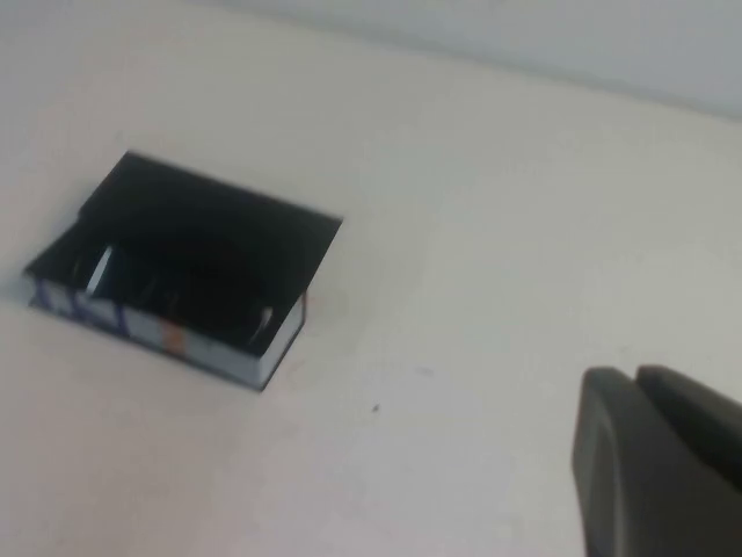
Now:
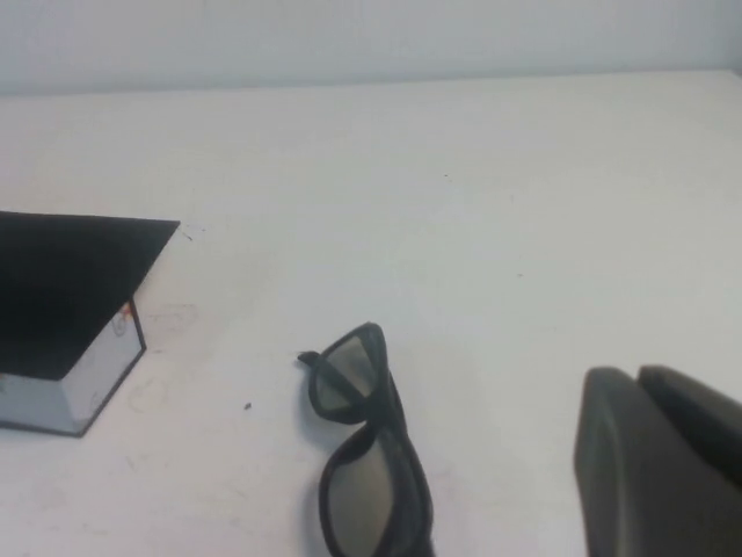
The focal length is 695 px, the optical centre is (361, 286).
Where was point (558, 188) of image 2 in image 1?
[662, 275]
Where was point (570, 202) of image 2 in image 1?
[669, 295]
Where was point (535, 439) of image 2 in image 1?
[572, 533]
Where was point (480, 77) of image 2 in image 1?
[626, 111]
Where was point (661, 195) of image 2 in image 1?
out of view
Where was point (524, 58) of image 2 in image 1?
[674, 105]
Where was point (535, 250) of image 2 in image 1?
[622, 342]
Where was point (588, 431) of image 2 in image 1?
on the gripper
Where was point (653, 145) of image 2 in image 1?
out of view
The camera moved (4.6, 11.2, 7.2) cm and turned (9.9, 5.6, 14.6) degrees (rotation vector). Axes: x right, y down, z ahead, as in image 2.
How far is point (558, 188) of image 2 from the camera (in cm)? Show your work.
Same point in image 1: (662, 275)
Lens distortion: small
With the camera's turn undone = (662, 275) rotated by (-9.9, -5.6, -14.6) degrees = (589, 328)
Disparity in y = 328 - 188 = 140 px
Pixels from centre = 328 - 286 = 42 px
Depth = (focal length * move down - pixels from centre * move ahead) / disparity = (695 * 11.2 - 42 * 7.2) / 140 = (7784 - 302.4) / 140 = 7481.6 / 140 = 53.4 cm
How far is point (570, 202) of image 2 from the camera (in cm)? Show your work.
Same point in image 1: (669, 295)
Lens distortion: small
With the camera's turn undone = (669, 295) rotated by (-9.9, -5.6, -14.6) degrees = (601, 345)
Disparity in y = 345 - 202 = 143 px
Pixels from centre = 345 - 286 = 59 px
Depth = (focal length * move down - pixels from centre * move ahead) / disparity = (695 * 11.2 - 59 * 7.2) / 143 = (7784 - 424.8) / 143 = 7359.2 / 143 = 51.5 cm
